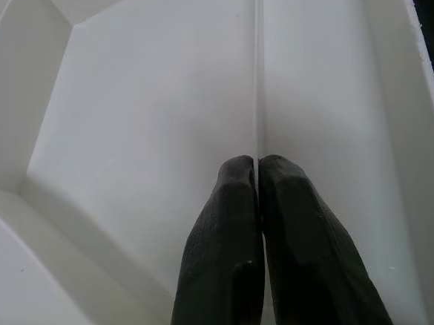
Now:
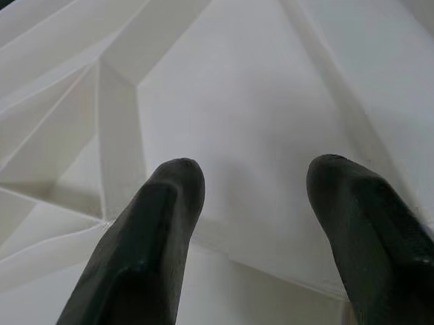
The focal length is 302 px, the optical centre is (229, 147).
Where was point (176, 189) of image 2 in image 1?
on the gripper
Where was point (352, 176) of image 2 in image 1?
on the gripper
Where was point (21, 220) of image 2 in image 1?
out of view
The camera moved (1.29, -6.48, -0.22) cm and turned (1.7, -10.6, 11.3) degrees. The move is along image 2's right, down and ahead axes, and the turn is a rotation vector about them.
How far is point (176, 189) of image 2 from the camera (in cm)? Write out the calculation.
Same point in image 1: it moves with the camera, so can't triangulate
Depth by eye: about 7.5 cm
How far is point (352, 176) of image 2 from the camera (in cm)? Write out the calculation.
Same point in image 1: it moves with the camera, so can't triangulate
Depth by eye: about 7.7 cm
